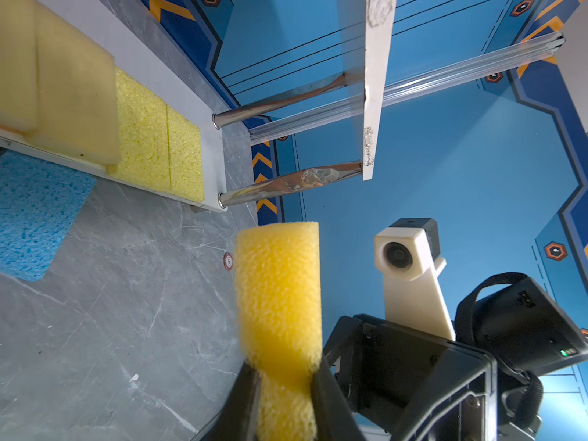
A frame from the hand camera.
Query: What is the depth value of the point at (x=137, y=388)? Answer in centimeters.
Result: 32.3 centimeters
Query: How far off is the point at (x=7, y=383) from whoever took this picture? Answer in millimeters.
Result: 208 millimeters
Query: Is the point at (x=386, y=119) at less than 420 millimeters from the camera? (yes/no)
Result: No
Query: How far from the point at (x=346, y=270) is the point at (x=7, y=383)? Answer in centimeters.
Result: 71.1 centimeters
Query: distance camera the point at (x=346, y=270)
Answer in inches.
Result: 31.0 inches
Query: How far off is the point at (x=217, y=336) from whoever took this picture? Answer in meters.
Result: 0.505 meters
